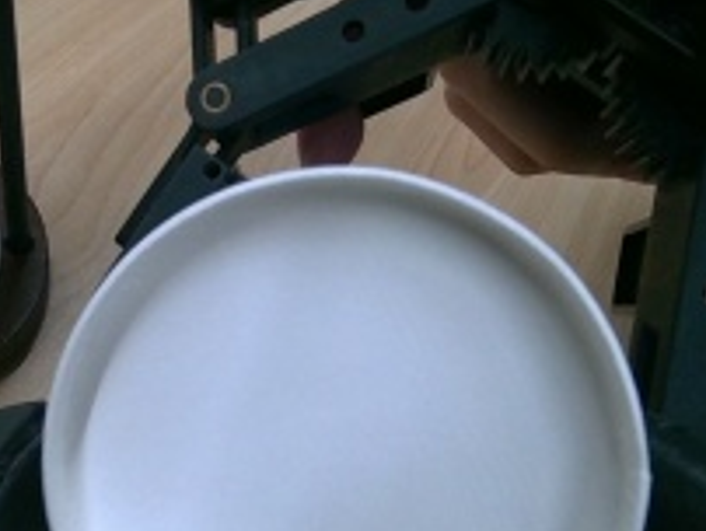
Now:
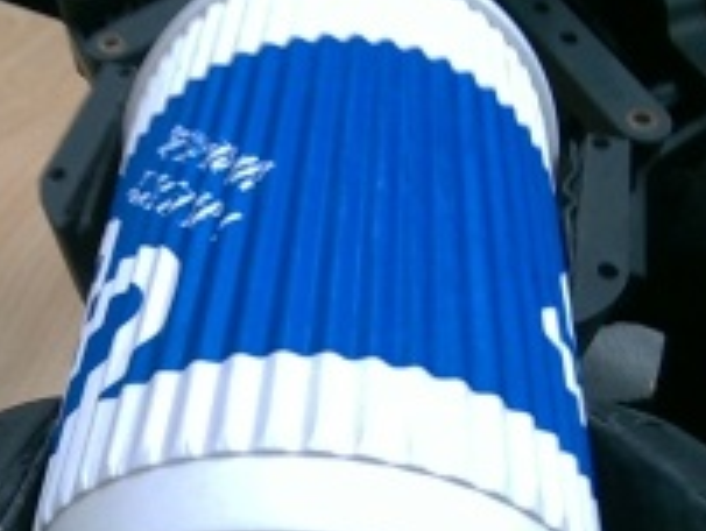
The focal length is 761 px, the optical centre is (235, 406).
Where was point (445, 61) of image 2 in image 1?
out of view
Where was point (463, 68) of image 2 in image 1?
out of view
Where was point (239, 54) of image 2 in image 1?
out of view
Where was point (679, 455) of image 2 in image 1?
on the gripper
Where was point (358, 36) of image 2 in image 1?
out of view
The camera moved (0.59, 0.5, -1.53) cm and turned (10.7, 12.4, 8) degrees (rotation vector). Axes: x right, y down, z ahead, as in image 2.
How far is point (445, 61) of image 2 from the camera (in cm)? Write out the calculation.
In image 1: out of view, so can't triangulate
Estimated depth ~ 8.6 cm
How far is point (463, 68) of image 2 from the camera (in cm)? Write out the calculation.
In image 1: out of view, so can't triangulate
Estimated depth ~ 8.6 cm
